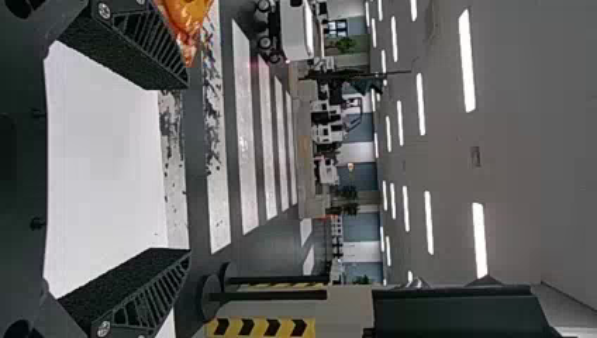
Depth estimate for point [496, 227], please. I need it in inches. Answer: That's 132.3 in.
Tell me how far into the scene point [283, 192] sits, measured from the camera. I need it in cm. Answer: The camera is 516.9 cm from point [283, 192].
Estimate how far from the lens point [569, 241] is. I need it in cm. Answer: Approximately 225.2 cm.
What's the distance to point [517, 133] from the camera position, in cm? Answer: Roughly 283.7 cm.
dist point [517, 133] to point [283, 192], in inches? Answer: Just about 133.1 in.
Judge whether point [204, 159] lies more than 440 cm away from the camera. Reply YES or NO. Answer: NO
